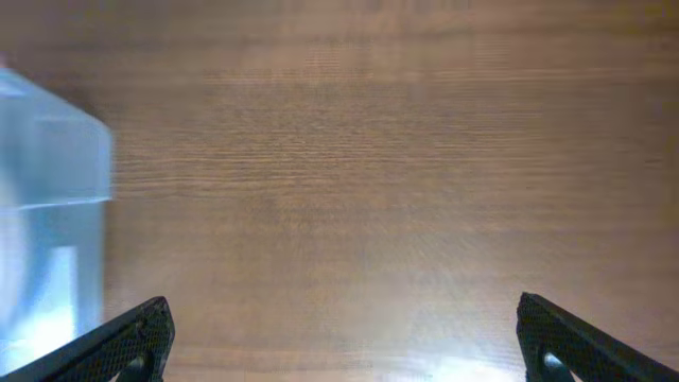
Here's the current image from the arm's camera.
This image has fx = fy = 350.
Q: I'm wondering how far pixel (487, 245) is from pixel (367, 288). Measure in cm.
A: Roughly 11.7 centimeters.
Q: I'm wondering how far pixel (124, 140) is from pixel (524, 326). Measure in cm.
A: Roughly 34.1 centimeters.
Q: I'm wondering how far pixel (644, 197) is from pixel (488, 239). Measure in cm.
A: Roughly 15.5 centimeters.
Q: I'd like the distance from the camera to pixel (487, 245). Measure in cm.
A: The depth is 31.5 centimeters.
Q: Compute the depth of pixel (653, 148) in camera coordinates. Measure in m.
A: Approximately 0.324 meters.
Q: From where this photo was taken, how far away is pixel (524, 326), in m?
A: Its depth is about 0.091 meters.
